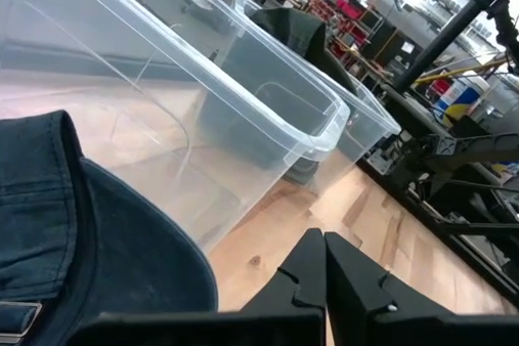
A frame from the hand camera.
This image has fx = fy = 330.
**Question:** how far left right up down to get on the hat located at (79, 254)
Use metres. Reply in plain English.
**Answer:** The sideways and vertical offset from the gripper's axis to the hat located at (79, 254) is 0.134 metres to the left and 0.044 metres down.

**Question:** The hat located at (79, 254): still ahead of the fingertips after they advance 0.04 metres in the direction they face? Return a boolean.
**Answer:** True

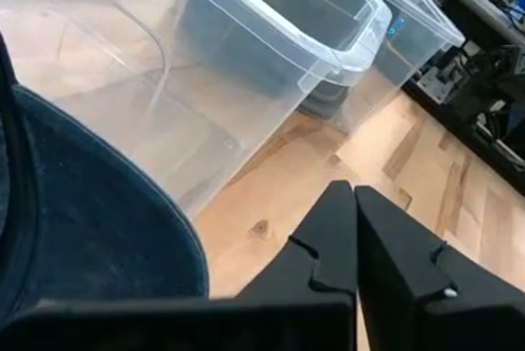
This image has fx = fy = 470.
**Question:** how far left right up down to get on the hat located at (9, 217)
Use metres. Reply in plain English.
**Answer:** The sideways and vertical offset from the gripper's axis to the hat located at (9, 217) is 0.134 metres to the left and 0.044 metres down.

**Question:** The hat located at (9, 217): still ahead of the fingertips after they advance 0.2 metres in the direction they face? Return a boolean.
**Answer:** False

